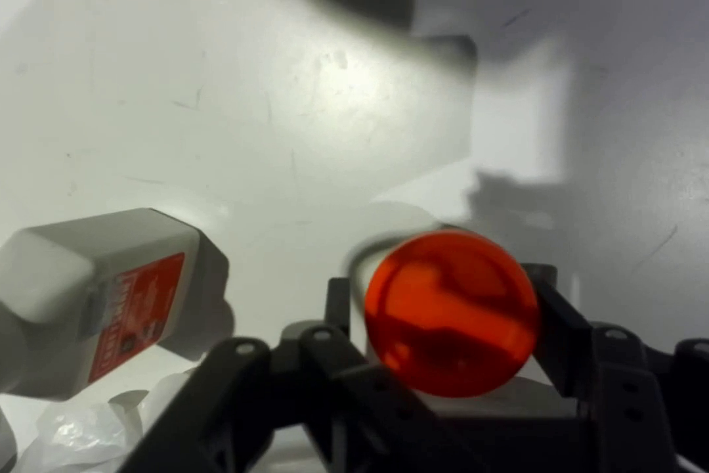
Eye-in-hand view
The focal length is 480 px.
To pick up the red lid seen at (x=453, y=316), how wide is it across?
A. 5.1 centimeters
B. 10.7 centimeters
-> A
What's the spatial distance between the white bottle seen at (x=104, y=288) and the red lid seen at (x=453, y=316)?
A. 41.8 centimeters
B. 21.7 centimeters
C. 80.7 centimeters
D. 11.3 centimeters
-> D
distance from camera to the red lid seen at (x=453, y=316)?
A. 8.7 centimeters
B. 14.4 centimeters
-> B
